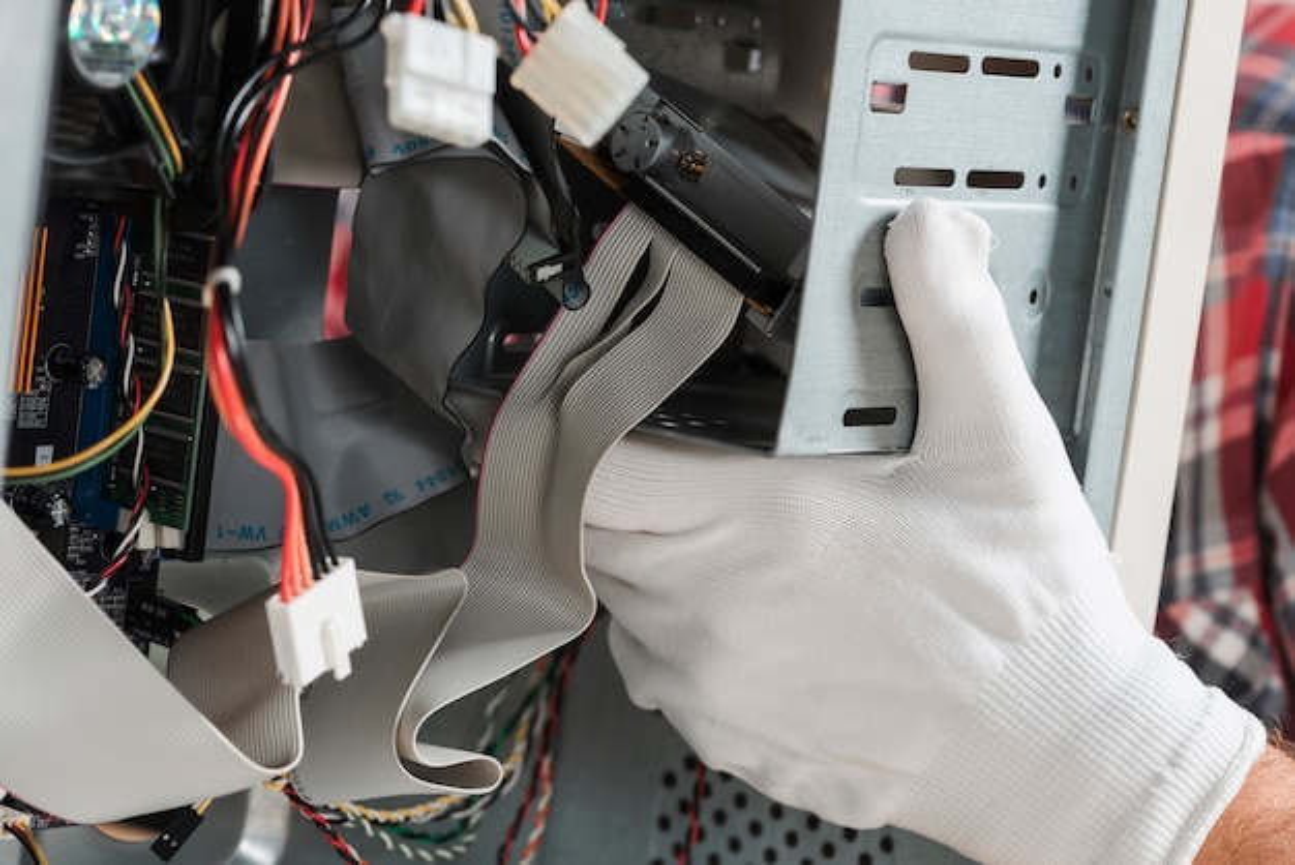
To fit around the white plastic connector seen at (439, 79), the fingers should spread 2.4 cm.
The range from the camera to the white plastic connector seen at (439, 79) is 43.4 cm.
